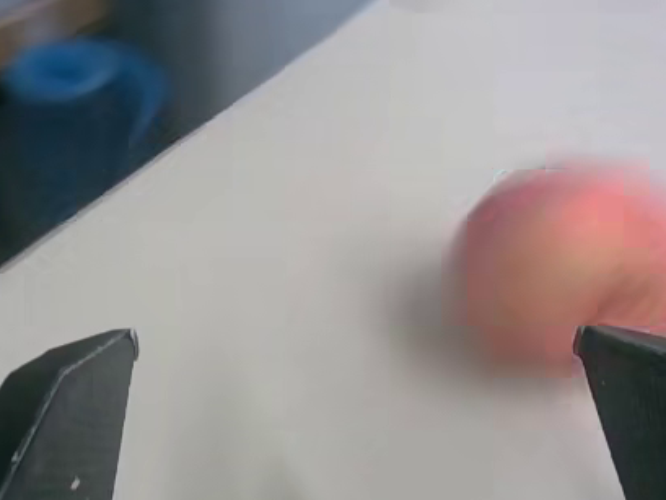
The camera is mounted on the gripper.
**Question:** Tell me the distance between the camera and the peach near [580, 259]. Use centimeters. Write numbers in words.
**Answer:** eighteen centimetres

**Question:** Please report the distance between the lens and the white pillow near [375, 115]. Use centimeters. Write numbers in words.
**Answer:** not visible

